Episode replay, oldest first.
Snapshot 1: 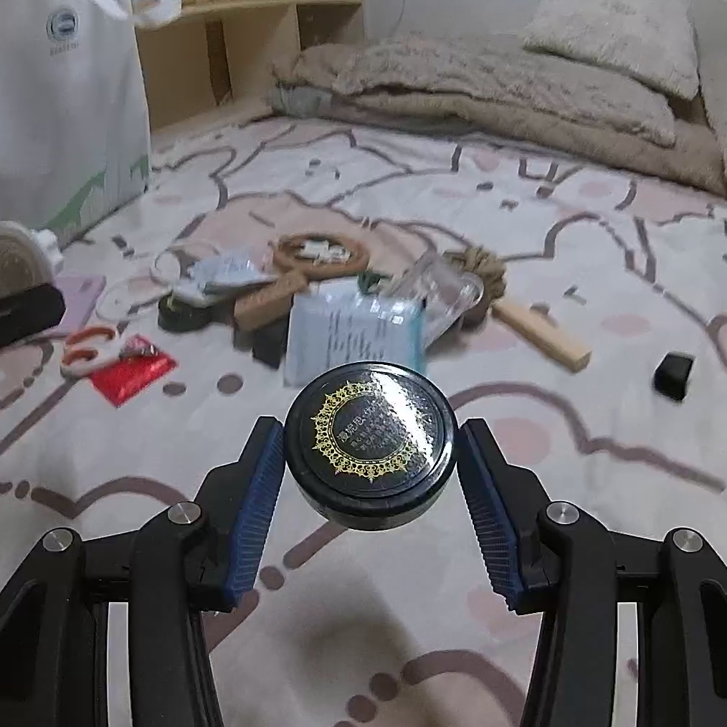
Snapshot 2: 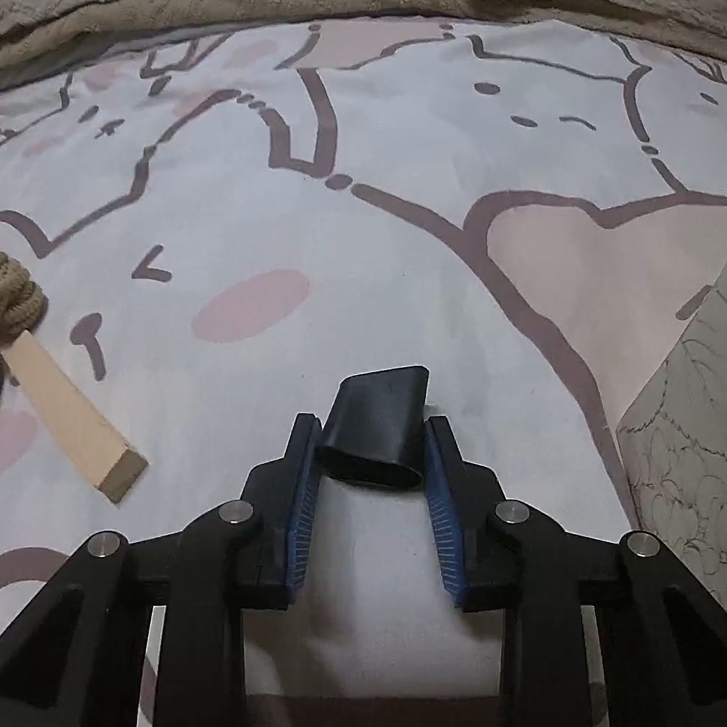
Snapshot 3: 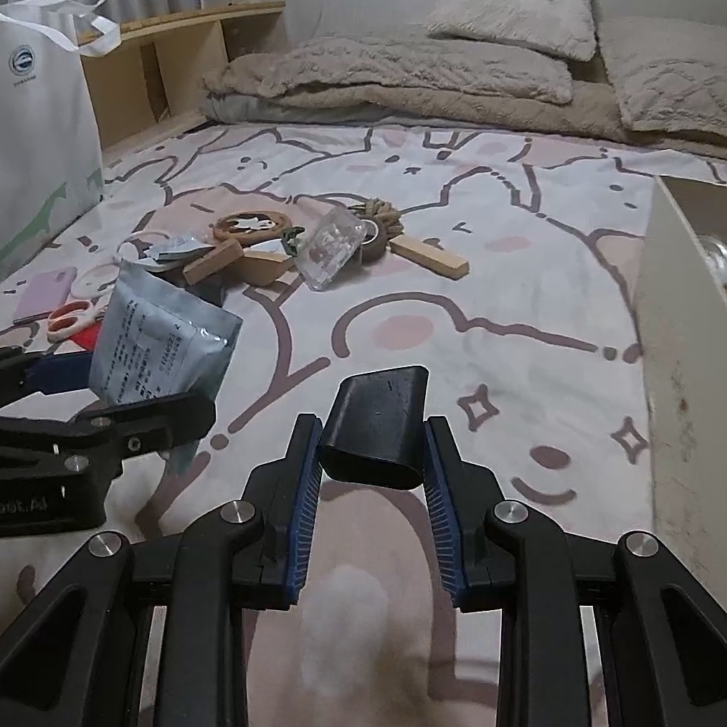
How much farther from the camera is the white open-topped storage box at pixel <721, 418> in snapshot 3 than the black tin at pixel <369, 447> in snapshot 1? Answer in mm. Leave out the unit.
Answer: 24
